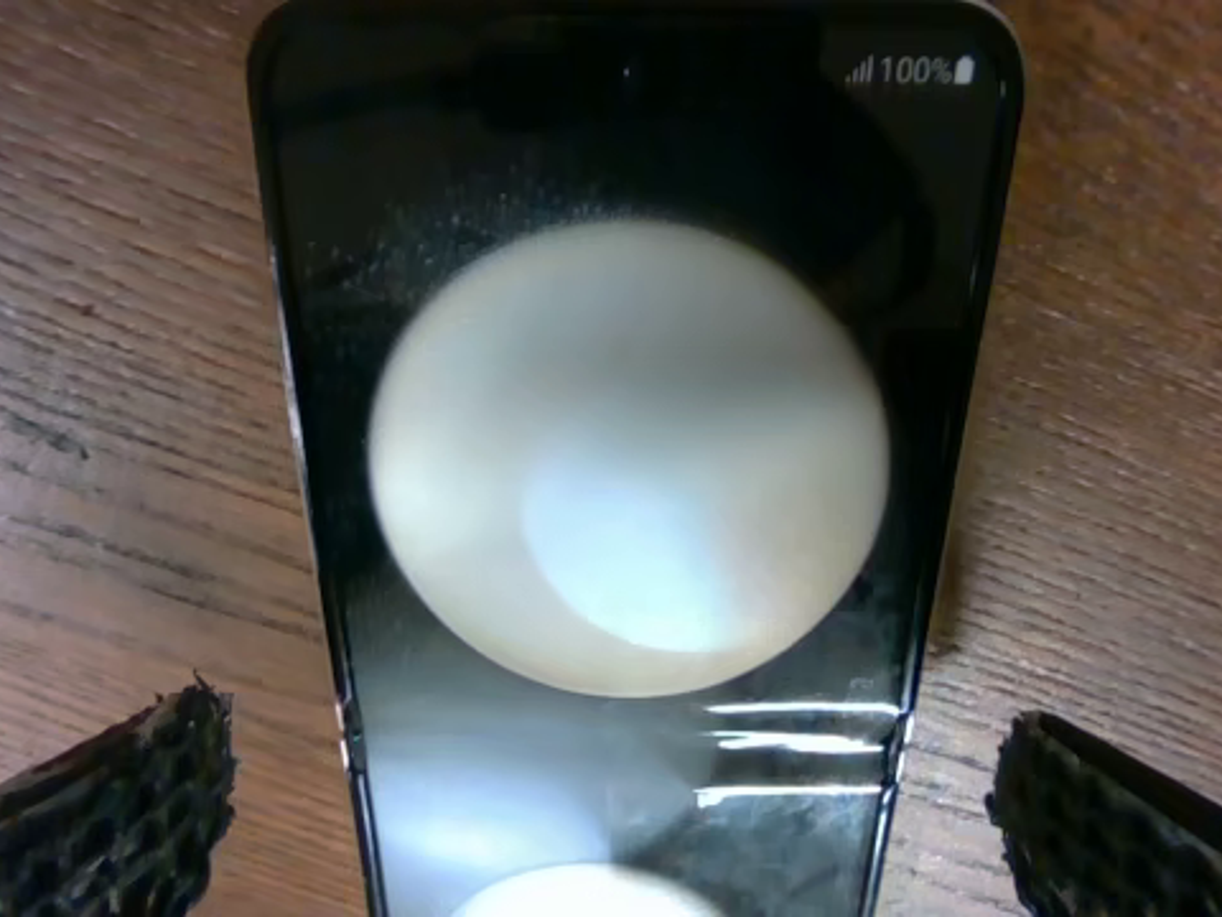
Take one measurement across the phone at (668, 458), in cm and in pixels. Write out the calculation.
Real span ≈ 7.5 cm
Opposite edges: (301, 458), (955, 458)
Span in the image = 955 − 301 = 654 px
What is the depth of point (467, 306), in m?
0.09
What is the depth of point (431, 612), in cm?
10.1
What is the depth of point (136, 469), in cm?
10.1
